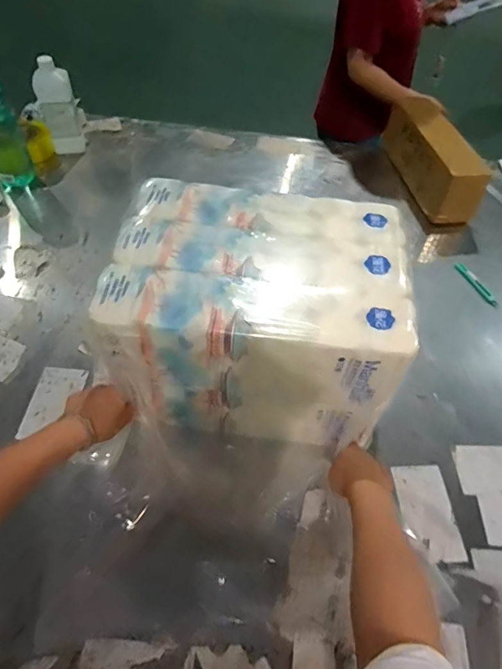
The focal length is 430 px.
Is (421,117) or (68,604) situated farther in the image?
(421,117)

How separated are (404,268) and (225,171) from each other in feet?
2.59

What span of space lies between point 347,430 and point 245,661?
0.961ft

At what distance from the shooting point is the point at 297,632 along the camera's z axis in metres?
0.53

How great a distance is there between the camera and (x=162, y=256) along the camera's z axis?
1.757ft

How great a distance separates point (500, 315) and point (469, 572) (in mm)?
501

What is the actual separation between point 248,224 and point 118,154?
0.78 meters

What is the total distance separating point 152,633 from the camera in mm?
530

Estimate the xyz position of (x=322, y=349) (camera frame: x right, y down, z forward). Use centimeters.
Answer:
(8.1, 1.6, 47.8)

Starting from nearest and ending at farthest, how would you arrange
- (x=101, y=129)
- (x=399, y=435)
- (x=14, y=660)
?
(x=14, y=660)
(x=399, y=435)
(x=101, y=129)

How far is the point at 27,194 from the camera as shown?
1.03 m

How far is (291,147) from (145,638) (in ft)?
3.70

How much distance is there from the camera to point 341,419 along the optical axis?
0.60 meters

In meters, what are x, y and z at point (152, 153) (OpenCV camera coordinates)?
(-0.279, -0.513, 1.188)

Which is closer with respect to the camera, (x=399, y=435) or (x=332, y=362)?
(x=332, y=362)

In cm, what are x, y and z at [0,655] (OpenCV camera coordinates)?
(-28.4, 36.3, 50.6)

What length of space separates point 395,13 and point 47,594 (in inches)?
60.08

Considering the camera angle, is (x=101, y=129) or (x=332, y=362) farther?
(x=101, y=129)

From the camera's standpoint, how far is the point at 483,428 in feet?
2.29

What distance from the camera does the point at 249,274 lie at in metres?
0.53

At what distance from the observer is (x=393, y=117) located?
3.784 feet

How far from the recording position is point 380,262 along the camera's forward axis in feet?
1.81

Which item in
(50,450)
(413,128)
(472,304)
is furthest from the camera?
(413,128)
